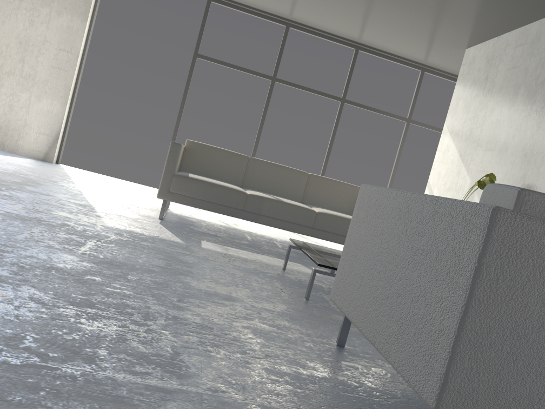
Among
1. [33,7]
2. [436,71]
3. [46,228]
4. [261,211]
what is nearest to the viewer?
[46,228]

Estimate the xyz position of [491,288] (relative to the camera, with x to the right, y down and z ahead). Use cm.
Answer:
(44, 17, 96)

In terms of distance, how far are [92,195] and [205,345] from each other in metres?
2.88

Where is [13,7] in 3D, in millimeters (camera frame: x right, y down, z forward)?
(-2952, -2238, 5460)

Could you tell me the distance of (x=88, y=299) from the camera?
1.54 meters

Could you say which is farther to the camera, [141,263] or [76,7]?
[76,7]

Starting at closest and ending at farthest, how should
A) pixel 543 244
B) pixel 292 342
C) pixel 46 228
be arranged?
pixel 543 244
pixel 292 342
pixel 46 228

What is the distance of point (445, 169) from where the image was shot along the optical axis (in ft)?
17.1

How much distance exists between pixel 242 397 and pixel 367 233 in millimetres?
660

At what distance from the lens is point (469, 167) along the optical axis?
15.6ft

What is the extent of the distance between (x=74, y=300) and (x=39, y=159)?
15.6 feet

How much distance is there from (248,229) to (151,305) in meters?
2.85

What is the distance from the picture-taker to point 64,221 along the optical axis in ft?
8.58

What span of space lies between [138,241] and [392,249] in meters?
1.67

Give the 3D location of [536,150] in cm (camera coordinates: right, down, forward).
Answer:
(214, -44, 388)

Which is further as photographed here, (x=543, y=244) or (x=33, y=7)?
(x=33, y=7)

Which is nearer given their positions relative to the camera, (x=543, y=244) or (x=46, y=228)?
(x=543, y=244)

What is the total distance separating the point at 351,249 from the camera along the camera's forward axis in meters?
1.65

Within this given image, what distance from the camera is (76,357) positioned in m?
1.13

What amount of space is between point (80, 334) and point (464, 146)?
455cm

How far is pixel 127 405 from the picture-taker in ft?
3.25

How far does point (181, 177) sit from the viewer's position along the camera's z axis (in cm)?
359

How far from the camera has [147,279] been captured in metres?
1.94
